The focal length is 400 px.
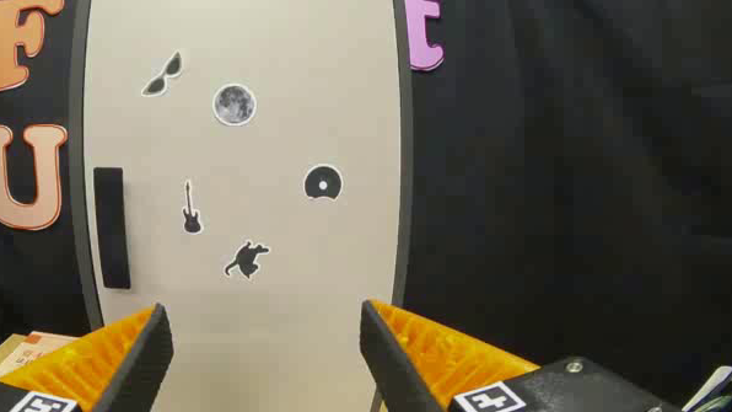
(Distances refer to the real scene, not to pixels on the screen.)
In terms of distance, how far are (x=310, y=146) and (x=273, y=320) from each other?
23.9 cm

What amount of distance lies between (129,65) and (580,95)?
1.184 meters

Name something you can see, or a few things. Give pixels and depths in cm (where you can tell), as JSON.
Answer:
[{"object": "dark handle", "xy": [111, 226], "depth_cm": 35.2}, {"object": "cabinet", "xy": [249, 176], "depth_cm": 41.6}, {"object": "cardboard box", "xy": [38, 349]}]

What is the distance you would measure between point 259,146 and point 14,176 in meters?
0.764

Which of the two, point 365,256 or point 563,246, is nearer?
point 365,256

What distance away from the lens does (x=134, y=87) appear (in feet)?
1.144

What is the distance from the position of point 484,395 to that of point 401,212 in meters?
0.411

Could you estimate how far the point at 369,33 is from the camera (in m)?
0.443

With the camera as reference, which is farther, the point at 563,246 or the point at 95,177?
the point at 563,246

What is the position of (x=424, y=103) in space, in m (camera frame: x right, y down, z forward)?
(0.176, -0.325, 1.119)

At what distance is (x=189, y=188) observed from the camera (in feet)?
1.288

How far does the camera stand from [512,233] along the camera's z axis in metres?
1.314

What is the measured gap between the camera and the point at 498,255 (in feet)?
4.291

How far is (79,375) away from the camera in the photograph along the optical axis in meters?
0.084

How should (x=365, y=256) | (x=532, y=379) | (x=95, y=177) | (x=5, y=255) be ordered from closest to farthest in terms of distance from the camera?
(x=532, y=379), (x=95, y=177), (x=365, y=256), (x=5, y=255)

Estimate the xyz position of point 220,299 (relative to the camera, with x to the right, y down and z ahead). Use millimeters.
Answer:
(-158, 127, 428)

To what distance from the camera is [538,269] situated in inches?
48.09

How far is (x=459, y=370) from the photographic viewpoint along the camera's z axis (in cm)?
11.0
